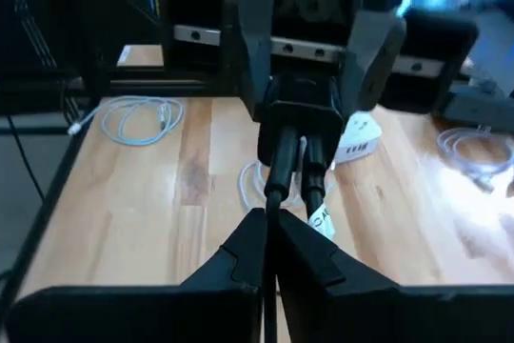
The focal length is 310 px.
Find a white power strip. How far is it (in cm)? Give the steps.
Position in the image: (360, 137)
Opposite edges: (350, 160), (371, 115)
Span in the image = sqrt((371 - 350)**2 + (160 - 115)**2) = 50 px
True span ~ 7.9 cm
Distance = focal length * true span / span in the image = 310 * 7.9 / 50 = 49.0 cm
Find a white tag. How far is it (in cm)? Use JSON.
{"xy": [325, 220], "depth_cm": 10.0}
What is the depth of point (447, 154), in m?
0.485
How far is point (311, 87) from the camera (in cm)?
13.2
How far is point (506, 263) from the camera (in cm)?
37.2
